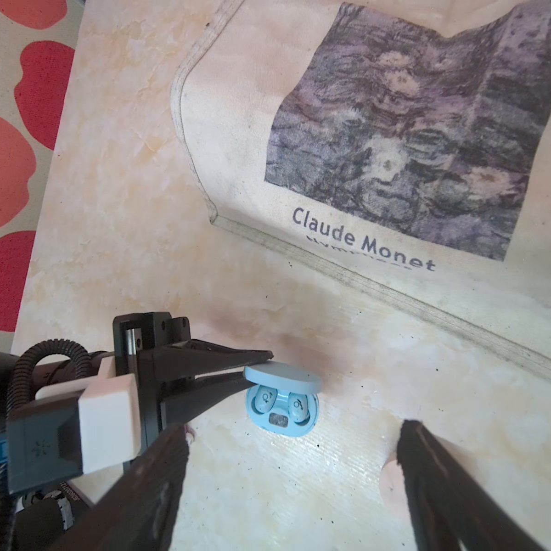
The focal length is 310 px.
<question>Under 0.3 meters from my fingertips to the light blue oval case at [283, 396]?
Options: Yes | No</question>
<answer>Yes</answer>
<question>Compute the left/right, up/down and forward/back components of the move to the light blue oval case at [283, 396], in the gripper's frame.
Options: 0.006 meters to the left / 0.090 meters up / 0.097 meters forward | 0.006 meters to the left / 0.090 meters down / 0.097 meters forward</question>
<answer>0.006 meters to the left / 0.090 meters down / 0.097 meters forward</answer>
